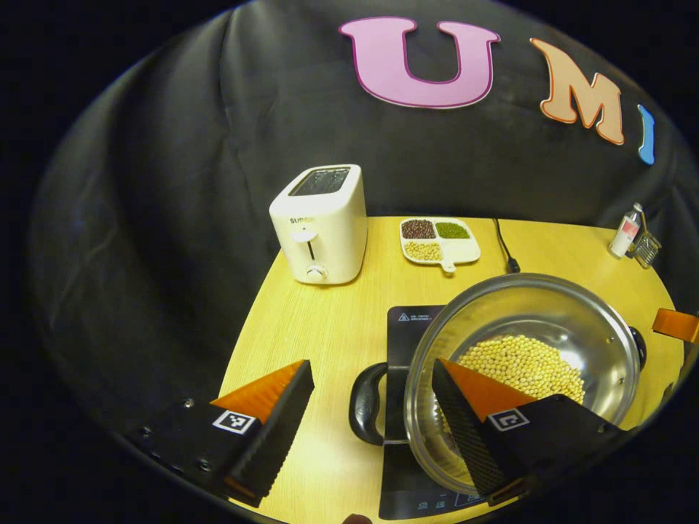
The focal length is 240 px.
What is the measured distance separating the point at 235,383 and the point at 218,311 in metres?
0.282

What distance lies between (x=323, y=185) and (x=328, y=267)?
153mm

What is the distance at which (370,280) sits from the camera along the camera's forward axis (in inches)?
15.75

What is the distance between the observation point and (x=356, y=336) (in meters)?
0.314

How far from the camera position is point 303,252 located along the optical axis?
0.349 metres

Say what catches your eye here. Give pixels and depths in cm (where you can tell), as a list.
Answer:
- pot (522, 364)
- toaster (320, 222): 30.7 cm
- divided dish (438, 241): 44.9 cm
- induction cooktop (405, 324): 26.4 cm

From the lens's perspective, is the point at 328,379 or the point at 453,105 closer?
the point at 328,379

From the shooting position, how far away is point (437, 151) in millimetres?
406

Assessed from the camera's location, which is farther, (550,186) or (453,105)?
(550,186)

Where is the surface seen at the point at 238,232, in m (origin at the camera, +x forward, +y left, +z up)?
(0.502, 0.263, 0.080)

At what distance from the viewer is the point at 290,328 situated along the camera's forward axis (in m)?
0.334

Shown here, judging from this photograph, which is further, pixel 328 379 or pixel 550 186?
pixel 550 186

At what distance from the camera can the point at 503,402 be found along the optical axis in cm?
7.0

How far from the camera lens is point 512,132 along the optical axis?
1.064 ft

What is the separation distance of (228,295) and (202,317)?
0.099 m

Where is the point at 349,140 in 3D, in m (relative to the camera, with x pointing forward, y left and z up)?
(0.413, 0.006, 0.281)

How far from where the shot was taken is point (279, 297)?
38.7cm

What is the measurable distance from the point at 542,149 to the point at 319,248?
542 mm
